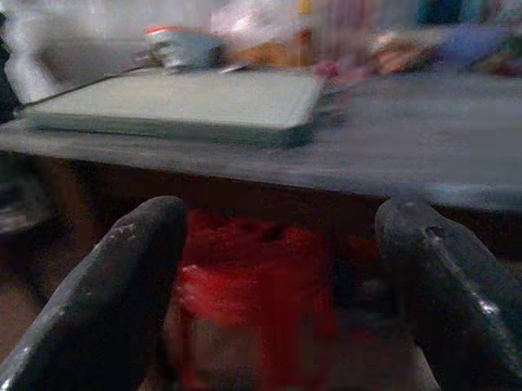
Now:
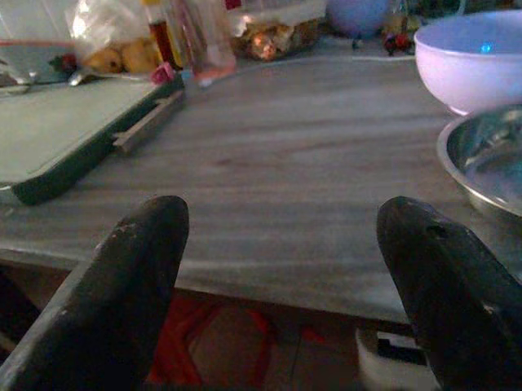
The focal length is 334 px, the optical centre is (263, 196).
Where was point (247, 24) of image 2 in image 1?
[383, 42]
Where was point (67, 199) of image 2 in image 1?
[316, 147]
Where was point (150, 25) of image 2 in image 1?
[301, 31]
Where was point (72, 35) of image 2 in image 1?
[229, 31]
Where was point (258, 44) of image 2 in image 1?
[386, 58]
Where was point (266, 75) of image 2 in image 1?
[401, 83]
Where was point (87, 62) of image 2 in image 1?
[238, 55]
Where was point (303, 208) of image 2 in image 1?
out of view
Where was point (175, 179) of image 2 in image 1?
[401, 142]
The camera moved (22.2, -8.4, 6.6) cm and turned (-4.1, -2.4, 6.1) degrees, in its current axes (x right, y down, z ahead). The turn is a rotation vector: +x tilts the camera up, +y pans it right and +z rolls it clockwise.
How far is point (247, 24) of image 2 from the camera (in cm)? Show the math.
In image 1: (383, 42)
Lens distortion: small
With the camera's turn undone = (383, 42) rotated by (4.1, 2.4, -6.1) degrees = (385, -4)
Disparity in x = 385 - 247 = 138 px
Pixels from centre = 385 - 263 = 122 px
Depth = (focal length * move right - pixels from centre * move ahead) / disparity = (334 * 22.2 - 122 * 6.6) / 138 = (7414.8 - 805.2) / 138 = 6609.6 / 138 = 47.9 cm
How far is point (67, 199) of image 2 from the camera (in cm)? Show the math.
In image 1: (316, 147)
Lens distortion: small
With the camera's turn undone = (316, 147) rotated by (4.1, 2.4, -6.1) degrees = (324, 116)
Disparity in x = 324 - 67 = 257 px
Pixels from centre = 324 - 263 = 61 px
Depth = (focal length * move right - pixels from centre * move ahead) / disparity = (334 * 22.2 - 61 * 6.6) / 257 = (7414.8 - 402.6) / 257 = 7012.2 / 257 = 27.3 cm
